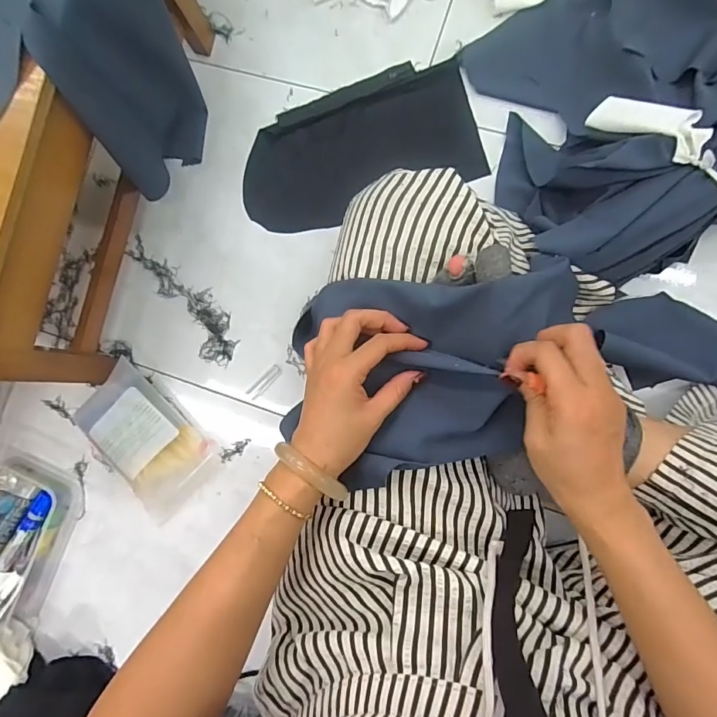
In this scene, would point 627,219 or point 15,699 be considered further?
point 15,699

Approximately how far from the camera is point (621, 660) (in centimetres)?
31.8

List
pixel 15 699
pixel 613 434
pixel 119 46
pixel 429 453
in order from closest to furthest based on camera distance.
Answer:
pixel 613 434 → pixel 429 453 → pixel 119 46 → pixel 15 699

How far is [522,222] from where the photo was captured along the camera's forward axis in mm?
480

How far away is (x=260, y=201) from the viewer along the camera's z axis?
56.1cm

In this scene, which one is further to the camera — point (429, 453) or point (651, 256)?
point (651, 256)

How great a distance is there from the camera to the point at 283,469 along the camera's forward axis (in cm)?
34.2

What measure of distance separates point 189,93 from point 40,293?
289 mm

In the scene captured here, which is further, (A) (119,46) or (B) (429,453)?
(A) (119,46)

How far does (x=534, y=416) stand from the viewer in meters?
0.315

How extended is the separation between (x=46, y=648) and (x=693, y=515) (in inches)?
28.65

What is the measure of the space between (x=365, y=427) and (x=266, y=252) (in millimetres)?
296

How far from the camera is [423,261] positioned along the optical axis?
372mm

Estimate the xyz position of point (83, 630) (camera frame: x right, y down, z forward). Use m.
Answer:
(-0.341, 0.339, 0.553)

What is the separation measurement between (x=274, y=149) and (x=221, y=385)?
0.990 ft

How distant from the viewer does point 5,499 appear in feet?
1.756

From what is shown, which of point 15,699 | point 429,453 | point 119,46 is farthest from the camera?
point 15,699

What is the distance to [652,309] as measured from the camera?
0.481m

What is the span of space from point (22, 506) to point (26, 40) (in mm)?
491

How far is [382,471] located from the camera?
35.5cm

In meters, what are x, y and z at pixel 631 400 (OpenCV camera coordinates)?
(0.273, 0.042, 0.445)

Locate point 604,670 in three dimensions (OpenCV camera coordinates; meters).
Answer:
(0.171, 0.217, 0.309)

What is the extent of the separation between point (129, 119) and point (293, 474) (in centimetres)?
39.3
